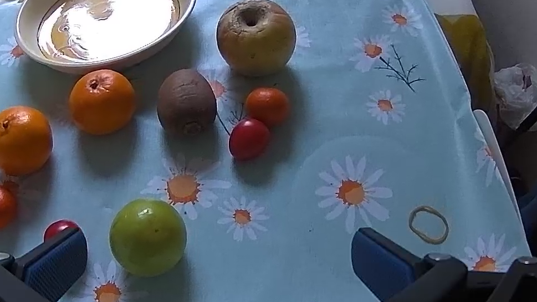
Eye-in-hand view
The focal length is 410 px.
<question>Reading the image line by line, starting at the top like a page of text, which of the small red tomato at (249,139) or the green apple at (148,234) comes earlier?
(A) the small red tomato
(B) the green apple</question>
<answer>(A) the small red tomato</answer>
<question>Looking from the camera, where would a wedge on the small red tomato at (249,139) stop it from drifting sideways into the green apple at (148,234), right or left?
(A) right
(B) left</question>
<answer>(B) left</answer>
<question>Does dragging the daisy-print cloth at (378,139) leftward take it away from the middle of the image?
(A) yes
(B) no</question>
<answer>(B) no</answer>
